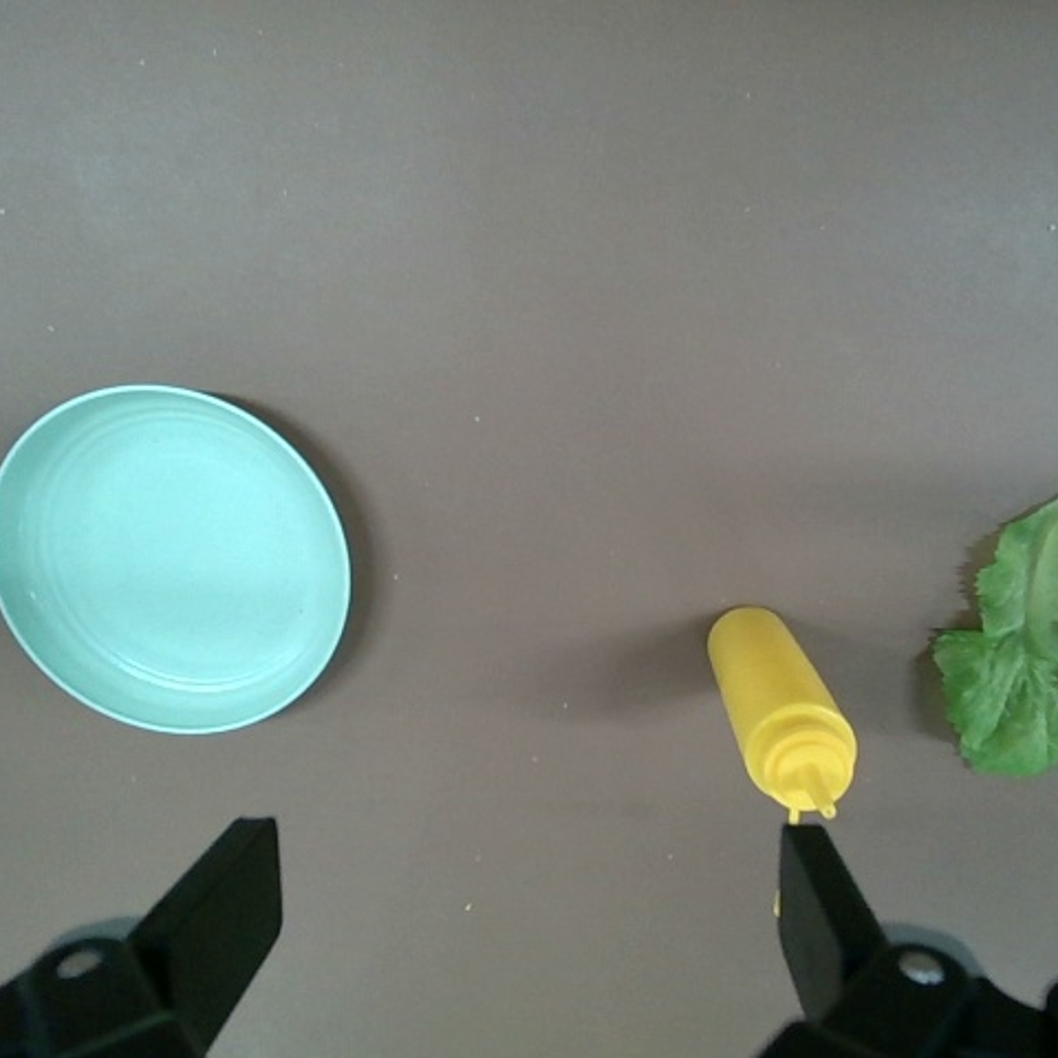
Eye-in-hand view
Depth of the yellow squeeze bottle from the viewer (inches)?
Roughly 14 in
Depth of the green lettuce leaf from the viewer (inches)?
Roughly 19 in
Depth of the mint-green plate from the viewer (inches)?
Roughly 19 in
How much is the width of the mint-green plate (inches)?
Roughly 8 in
